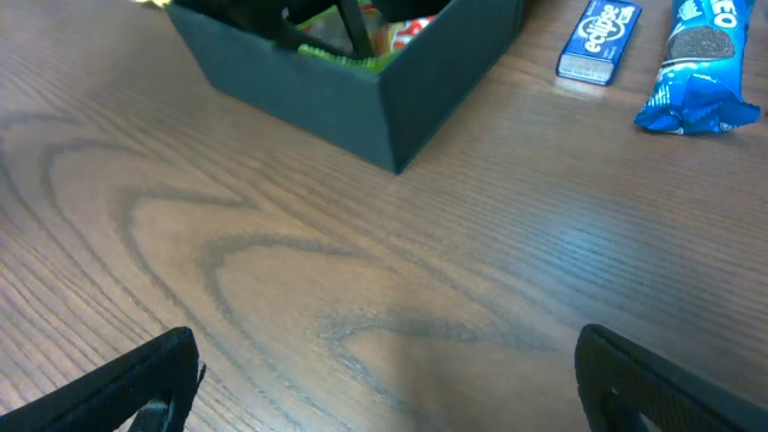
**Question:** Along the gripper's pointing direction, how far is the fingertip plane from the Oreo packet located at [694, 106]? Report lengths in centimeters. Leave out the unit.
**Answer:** 16.0

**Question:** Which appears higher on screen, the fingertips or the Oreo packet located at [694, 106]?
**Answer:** The Oreo packet located at [694, 106]

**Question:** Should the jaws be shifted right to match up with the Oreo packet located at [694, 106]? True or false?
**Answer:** True

